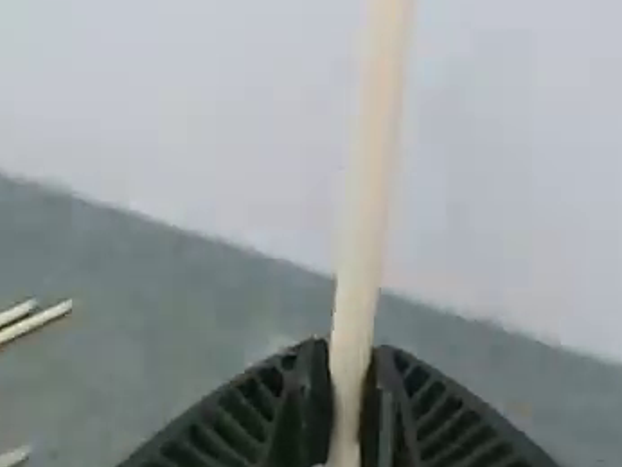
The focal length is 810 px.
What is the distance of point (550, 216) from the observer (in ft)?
1.670

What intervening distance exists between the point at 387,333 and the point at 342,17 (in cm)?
20.5

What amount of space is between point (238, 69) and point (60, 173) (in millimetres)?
154

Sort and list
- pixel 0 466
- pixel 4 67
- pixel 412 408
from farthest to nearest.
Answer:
1. pixel 4 67
2. pixel 0 466
3. pixel 412 408

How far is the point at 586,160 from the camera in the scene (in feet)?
1.557

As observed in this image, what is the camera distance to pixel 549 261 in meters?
0.536

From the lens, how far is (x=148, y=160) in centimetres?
53.5

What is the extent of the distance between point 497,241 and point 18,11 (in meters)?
0.322

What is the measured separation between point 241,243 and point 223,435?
1.476 ft

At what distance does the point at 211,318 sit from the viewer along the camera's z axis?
49.7 centimetres

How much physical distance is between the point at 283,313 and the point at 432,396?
15.86 inches

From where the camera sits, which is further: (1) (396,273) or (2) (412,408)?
(1) (396,273)

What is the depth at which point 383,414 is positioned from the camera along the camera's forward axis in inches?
4.55

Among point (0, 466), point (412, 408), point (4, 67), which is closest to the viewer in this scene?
point (412, 408)

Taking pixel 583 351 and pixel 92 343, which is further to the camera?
pixel 583 351

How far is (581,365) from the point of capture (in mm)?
554

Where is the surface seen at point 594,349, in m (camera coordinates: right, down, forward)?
(0.205, 0.084, 0.582)

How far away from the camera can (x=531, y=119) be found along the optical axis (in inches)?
18.18

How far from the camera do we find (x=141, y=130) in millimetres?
520

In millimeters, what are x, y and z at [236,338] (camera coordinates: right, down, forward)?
(-44, 62, 491)

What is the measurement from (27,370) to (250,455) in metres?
0.370

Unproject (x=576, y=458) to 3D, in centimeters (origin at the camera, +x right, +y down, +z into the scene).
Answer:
(16.3, 13.9, 49.8)

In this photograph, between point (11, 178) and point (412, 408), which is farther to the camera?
point (11, 178)
